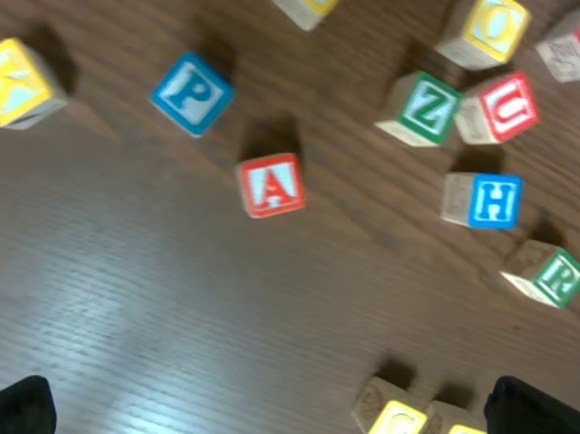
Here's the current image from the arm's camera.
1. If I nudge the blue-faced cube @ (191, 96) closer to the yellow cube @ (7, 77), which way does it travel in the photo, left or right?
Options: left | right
left
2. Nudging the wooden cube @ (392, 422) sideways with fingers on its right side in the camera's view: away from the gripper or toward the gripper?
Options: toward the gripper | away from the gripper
toward the gripper
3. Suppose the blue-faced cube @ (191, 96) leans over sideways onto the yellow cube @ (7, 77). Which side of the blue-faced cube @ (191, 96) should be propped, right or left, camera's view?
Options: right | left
left
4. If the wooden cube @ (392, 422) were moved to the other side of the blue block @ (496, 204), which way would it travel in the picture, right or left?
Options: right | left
right
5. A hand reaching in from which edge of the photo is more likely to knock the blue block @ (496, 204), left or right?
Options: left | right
right
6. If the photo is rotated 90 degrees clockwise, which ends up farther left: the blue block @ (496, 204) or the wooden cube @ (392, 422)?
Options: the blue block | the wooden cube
the wooden cube
